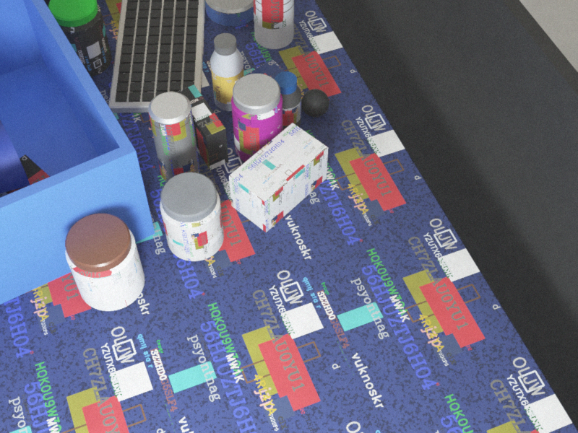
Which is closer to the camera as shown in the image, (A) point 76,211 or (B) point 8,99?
(A) point 76,211

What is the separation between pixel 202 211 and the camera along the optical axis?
101.1cm

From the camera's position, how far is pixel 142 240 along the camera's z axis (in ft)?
3.635

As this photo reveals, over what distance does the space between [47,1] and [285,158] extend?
1.582 feet

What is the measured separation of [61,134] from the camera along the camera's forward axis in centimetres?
120.5

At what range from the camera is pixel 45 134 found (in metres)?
1.205

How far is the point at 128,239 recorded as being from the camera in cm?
98.6

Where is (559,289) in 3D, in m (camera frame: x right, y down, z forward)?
(0.368, 0.100, 1.169)

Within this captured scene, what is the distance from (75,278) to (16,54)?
42.5 centimetres

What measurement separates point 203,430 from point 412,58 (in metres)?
0.721

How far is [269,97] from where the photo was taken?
1089mm

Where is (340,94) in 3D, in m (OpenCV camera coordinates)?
(0.075, -0.178, 1.253)

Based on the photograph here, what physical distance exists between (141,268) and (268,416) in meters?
0.236

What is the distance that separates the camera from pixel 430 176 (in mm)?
1478

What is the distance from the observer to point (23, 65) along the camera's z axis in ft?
4.190

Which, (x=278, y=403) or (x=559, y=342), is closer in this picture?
(x=278, y=403)

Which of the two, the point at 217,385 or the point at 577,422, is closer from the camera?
the point at 217,385

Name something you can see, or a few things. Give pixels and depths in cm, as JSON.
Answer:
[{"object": "box", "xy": [207, 130], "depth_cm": 112.0}]
